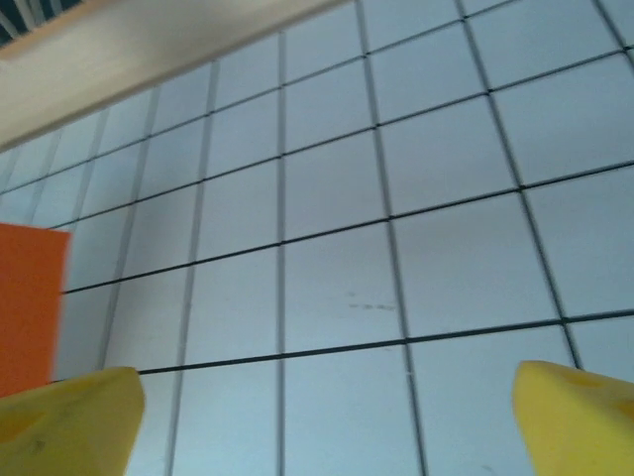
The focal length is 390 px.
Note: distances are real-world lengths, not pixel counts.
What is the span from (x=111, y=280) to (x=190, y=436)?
0.666ft

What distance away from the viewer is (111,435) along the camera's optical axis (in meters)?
0.08

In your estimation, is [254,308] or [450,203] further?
[254,308]

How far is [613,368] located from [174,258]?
368 millimetres

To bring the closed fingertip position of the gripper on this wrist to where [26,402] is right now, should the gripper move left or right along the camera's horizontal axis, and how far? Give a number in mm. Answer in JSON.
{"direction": "left", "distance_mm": 58}

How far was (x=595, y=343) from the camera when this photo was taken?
23.3cm

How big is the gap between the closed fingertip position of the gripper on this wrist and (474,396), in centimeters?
19.3

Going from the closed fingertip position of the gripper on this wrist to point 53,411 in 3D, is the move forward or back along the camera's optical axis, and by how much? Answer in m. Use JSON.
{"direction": "back", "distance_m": 0.022}

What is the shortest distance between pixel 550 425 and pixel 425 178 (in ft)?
0.87

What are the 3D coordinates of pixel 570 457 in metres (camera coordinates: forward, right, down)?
(0.074, 0.048, 0.041)

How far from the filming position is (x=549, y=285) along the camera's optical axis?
256 mm

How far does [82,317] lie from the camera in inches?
16.52

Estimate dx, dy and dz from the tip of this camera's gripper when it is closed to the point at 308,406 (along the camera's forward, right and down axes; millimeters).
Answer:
(193, -8, 86)

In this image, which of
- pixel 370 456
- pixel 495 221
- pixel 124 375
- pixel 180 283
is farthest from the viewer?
pixel 180 283

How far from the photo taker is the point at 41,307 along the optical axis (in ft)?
0.76

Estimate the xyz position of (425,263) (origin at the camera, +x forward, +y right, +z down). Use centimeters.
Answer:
(29.5, 8.2, 1.6)

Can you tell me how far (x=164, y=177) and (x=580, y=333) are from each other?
0.43 meters

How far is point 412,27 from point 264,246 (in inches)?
10.75

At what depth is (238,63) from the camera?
1.631 feet

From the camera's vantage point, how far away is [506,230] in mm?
281

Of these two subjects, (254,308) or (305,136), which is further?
(305,136)

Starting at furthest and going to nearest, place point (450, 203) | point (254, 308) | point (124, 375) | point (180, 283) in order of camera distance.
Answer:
point (180, 283) > point (254, 308) > point (450, 203) > point (124, 375)

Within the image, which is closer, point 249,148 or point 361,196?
point 361,196

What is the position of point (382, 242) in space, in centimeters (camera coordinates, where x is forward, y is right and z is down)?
(31.6, 5.3, 0.0)

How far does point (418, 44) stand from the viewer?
39.0 centimetres

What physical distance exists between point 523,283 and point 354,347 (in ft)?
0.41

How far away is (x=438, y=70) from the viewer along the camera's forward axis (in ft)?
1.20
